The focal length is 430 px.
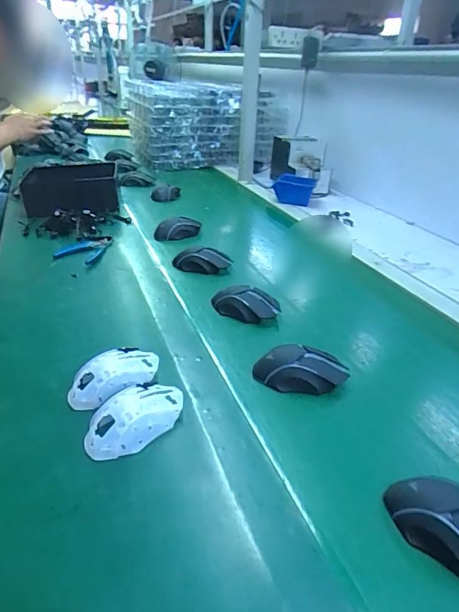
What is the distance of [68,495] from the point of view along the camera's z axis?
40.5 cm

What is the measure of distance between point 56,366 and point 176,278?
1.001 feet

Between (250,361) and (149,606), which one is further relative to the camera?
(250,361)

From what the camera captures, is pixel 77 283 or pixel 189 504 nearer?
pixel 189 504

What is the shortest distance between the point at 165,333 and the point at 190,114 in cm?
113.0

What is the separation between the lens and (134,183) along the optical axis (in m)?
1.340

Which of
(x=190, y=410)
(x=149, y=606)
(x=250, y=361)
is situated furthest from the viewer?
(x=250, y=361)

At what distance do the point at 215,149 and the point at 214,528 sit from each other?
55.45 inches

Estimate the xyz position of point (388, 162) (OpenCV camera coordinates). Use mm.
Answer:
(530, -479, 1439)

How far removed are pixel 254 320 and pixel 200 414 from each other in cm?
22.0

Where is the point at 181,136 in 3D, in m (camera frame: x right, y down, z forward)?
(-0.168, -0.595, 1.509)

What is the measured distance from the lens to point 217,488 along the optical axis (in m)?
0.413

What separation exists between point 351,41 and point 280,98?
0.307 metres

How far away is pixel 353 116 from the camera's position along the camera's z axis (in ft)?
4.462

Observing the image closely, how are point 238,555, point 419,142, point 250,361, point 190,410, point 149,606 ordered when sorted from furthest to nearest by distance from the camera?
1. point 419,142
2. point 250,361
3. point 190,410
4. point 238,555
5. point 149,606

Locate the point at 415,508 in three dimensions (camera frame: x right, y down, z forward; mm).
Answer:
(166, 180, 385)

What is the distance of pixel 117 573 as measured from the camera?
34.5cm

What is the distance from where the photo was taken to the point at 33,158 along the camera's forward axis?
1.755 metres

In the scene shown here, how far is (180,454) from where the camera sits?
0.451 meters

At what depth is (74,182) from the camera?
42.28 inches

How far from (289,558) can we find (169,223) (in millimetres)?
753

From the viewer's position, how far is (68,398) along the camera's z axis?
1.670 ft

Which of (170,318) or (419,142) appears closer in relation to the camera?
(170,318)
